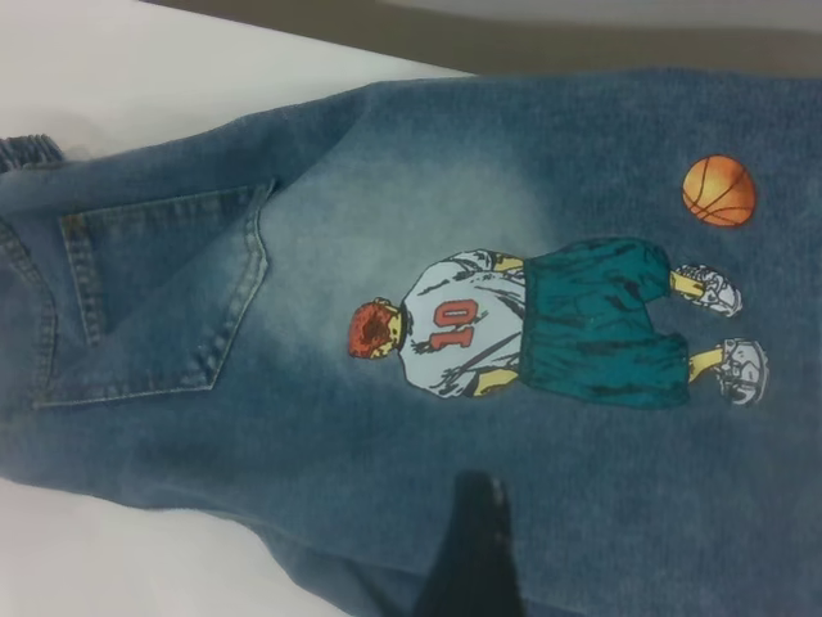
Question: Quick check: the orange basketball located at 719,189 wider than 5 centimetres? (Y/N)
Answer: N.

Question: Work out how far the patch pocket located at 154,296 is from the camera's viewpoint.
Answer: 35.1 centimetres.

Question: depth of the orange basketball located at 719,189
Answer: 28.4 centimetres.

